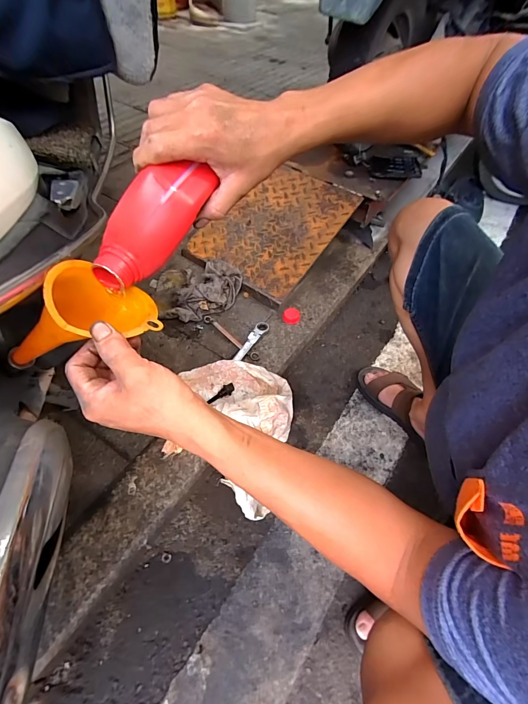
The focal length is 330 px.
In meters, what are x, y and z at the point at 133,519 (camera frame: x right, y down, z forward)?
(-0.230, 0.300, 0.582)

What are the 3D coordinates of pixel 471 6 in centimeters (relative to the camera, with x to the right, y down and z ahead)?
(59.9, -99.0, 94.6)

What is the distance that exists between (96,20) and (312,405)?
2.807 ft

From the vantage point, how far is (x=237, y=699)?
0.47 m

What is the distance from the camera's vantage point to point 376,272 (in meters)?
1.05

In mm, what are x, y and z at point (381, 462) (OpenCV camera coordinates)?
(256, 238, 690)

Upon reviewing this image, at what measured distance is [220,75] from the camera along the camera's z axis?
1.99m

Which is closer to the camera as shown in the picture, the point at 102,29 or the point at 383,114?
the point at 383,114

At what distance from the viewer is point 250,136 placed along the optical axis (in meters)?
0.30

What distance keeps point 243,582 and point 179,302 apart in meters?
0.63

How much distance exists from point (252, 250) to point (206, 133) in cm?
66.9

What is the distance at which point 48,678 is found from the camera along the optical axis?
491mm

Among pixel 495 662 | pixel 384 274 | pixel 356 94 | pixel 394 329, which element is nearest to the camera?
pixel 495 662

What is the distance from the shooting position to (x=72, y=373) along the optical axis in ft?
0.93

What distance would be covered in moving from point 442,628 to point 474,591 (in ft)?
0.12

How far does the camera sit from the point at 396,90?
32.7 centimetres

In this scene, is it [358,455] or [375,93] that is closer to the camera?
[375,93]

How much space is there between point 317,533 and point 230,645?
1.293 ft

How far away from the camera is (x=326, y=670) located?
493 mm

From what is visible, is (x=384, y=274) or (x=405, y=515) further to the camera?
(x=384, y=274)

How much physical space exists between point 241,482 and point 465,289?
16.73 inches

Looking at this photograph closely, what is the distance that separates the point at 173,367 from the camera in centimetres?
77.4

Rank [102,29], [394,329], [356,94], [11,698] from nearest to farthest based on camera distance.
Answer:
[11,698], [356,94], [102,29], [394,329]
